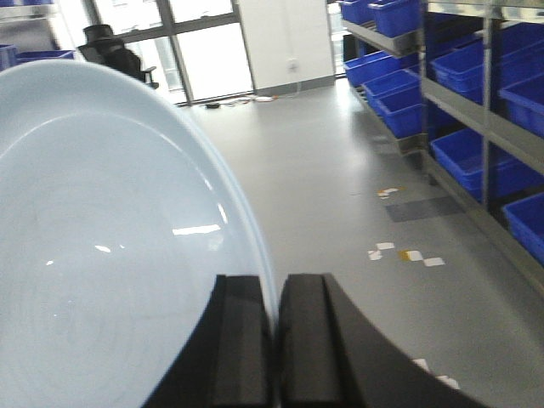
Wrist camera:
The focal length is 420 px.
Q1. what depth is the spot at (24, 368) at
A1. Looks like 162 millimetres.

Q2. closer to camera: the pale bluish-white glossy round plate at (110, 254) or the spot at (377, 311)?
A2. The pale bluish-white glossy round plate at (110, 254) is in front.

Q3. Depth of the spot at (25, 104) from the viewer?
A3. Somewhere near 163 millimetres.

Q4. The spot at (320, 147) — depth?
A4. Depth: 3125 millimetres.

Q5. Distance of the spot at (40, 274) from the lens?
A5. It's about 167 millimetres away.

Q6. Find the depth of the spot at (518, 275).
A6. Maybe 1550 millimetres.

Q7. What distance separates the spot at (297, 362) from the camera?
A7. Somewhere near 82 millimetres.

